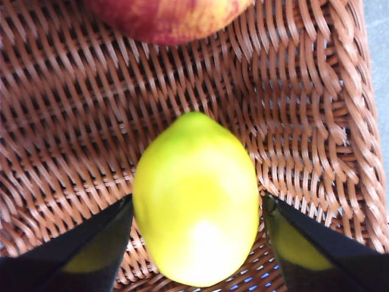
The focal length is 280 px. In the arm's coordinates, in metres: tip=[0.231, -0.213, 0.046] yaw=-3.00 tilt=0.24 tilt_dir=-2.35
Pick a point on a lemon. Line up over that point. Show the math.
Lemon: at (195, 201)
Spot straight below the gripper: (198, 202)
Error right in the picture ≈ -0.006 m
Error up in the picture ≈ 0.012 m
Picture right, in the arm's axes = (cos(yaw), sin(yaw)) = (cos(-3.00), sin(-3.00)) = (-0.990, -0.141)
Picture up, in the arm's axes = (-sin(yaw), cos(yaw)) = (0.141, -0.990)
Move = error right × picture right + error up × picture up = -0.006 × (-0.990, -0.141) + 0.012 × (0.141, -0.990) = (0.008, -0.011) m
New position = tip + move = (0.231, -0.213) + (0.008, -0.011) = (0.239, -0.224) m
Length of the move = √(0.008² + (-0.011)²) = 0.014 m
Lined up before moving (within 0.02 m)? 0.014 < 0.02, so yes
